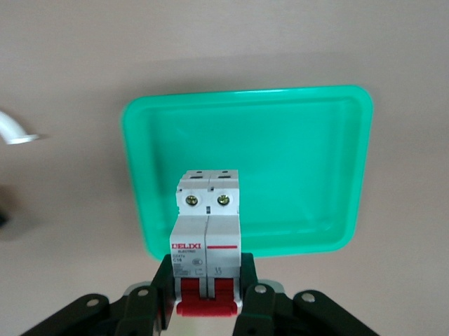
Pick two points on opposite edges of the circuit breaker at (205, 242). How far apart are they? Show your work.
Actual span ~ 3.5 cm
Endpoints: (170, 243), (240, 242)
Span in the image = sqrt((240 - 170)**2 + (243 - 242)**2) = 70 px
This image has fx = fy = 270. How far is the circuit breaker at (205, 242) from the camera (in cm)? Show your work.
Depth = focal length * actual span / span in the image = 270 * 3.5 / 70 = 13.5 cm
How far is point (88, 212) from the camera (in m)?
0.428
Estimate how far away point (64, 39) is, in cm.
33.6
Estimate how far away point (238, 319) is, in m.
0.089
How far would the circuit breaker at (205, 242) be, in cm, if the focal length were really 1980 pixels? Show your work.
Depth = focal length * actual span / span in the image = 1980 * 3.5 / 70 = 99.0 cm
